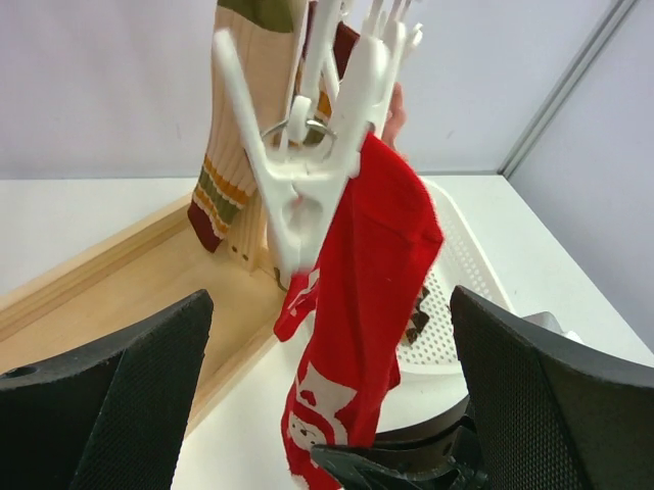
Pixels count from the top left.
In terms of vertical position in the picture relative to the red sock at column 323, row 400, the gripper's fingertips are further up.
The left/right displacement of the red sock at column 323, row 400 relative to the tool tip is 0.4 cm to the left.
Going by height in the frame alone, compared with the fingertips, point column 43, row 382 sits lower.
